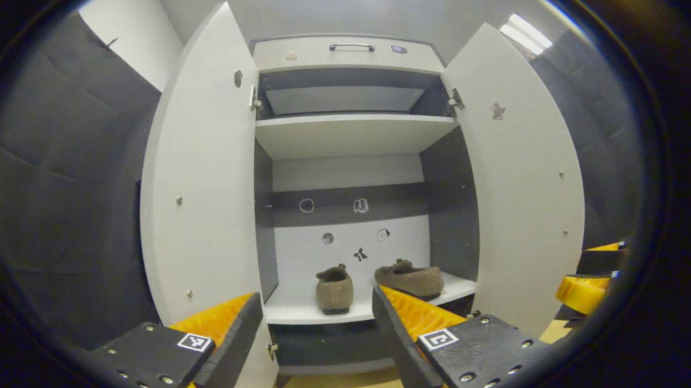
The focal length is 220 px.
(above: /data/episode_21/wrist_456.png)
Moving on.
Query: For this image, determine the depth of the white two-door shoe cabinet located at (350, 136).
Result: Roughly 21.8 in from the viewpoint.
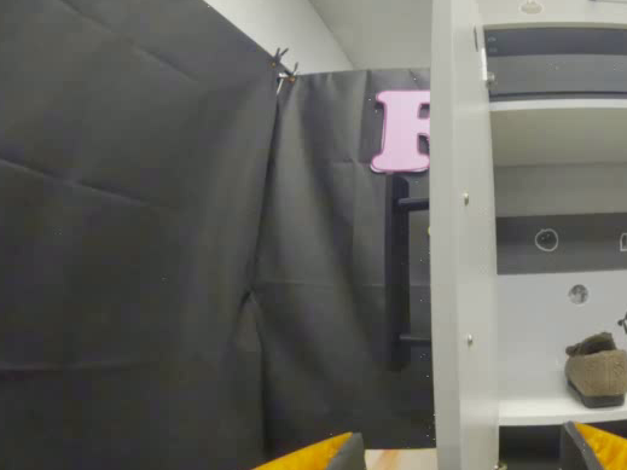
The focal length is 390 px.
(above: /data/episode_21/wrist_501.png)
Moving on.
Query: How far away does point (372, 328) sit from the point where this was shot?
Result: 41.9 in, roughly.
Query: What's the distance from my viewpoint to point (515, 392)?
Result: 18.9 in or so.
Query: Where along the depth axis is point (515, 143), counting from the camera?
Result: About 22.9 in.
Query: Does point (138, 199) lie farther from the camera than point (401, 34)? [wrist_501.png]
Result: no
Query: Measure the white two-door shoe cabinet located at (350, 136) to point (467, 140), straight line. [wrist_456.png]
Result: roughly 12.0 in
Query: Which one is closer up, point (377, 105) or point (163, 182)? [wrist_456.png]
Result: It's point (163, 182).
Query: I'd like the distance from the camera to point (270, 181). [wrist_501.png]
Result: About 49.2 in from the camera.
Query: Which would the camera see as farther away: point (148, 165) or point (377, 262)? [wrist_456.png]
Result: Point (377, 262), I'd say.
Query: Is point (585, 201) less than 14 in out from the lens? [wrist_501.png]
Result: no
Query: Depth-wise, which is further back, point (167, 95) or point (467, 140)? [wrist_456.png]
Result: That would be point (467, 140).
